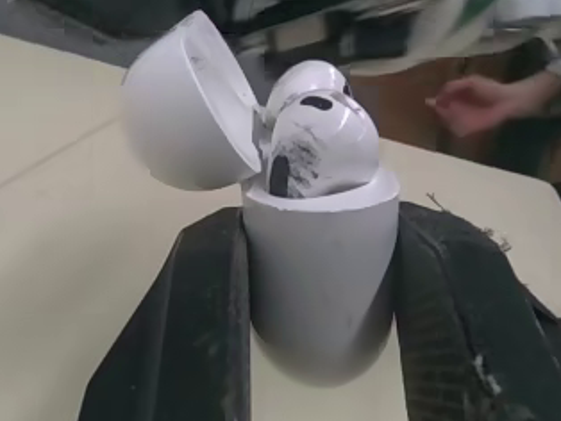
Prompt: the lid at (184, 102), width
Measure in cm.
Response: 1.8

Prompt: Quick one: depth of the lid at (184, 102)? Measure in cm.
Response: 8.5

